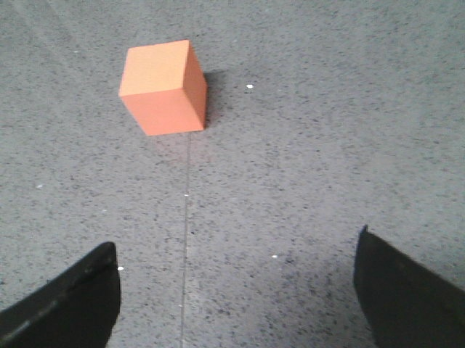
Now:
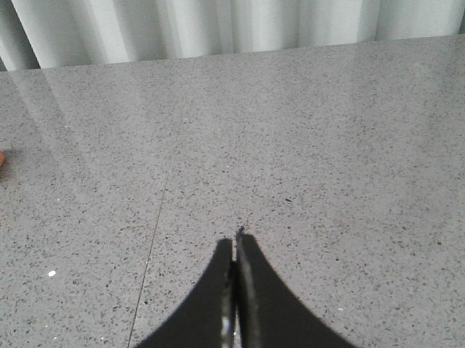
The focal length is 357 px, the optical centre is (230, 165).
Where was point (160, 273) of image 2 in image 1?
[201, 205]
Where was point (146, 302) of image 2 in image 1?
[193, 232]
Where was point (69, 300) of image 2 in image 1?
[125, 235]
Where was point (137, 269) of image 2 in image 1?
[179, 202]
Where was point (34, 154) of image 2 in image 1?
[53, 89]
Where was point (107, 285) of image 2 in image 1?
[155, 219]
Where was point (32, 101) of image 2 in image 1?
[33, 22]
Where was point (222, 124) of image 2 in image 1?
[239, 32]
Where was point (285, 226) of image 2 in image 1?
[315, 149]
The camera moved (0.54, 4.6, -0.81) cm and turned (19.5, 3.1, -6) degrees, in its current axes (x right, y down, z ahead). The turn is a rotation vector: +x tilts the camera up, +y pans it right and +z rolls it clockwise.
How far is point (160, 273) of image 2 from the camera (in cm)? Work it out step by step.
Same point in image 1: (201, 205)
Lens distortion: small
With the camera's turn undone = (201, 205) rotated by (-19.5, -3.1, 6) degrees = (166, 334)
Shift in y = 334 − 273 = 61 px
Pixels from centre = 334 − 165 = 169 px
Depth = (focal length × move down − pixels from centre × move ahead) / shift = (357 × 4.6 − 169 × (-0.81)) / 61 = (1642.2 − (-136.89)) / 61 = 1779.09 / 61 = 29.2 cm
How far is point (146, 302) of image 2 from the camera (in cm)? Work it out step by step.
Same point in image 1: (193, 232)
Lens distortion: small
With the camera's turn undone = (193, 232) rotated by (-19.5, -3.1, 6) degrees = (152, 367)
Shift in y = 367 − 302 = 65 px
Pixels from centre = 367 − 165 = 202 px
Depth = (focal length × move down − pixels from centre × move ahead) / shift = (357 × 4.6 − 202 × (-0.81)) / 65 = (1642.2 − (-163.62)) / 65 = 1805.82 / 65 = 27.8 cm
